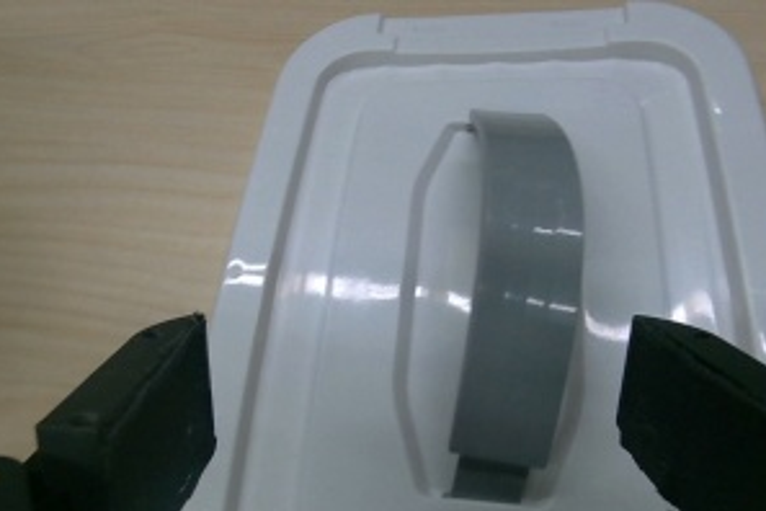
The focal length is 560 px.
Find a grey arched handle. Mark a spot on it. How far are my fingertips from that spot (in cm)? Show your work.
Where the fingertips would meet: at (409, 352), depth ~ 11.2 cm
Grey arched handle: at (527, 292), depth ~ 13.2 cm
Ahead = object depth - fingertip depth = 13.2 - 11.2 = 2.0 cm
Right of the fingertips ~ 3.0 cm
Down from the fingertips ~ -1.3 cm
Distance = sqrt(ahead**2 + right**2 + down**2) = sqrt(2.0**2 + 3.0**2 + (-1.3)**2) = 3.8 cm
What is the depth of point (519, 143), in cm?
15.3
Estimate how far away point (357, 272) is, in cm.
19.0
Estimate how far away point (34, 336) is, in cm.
20.2
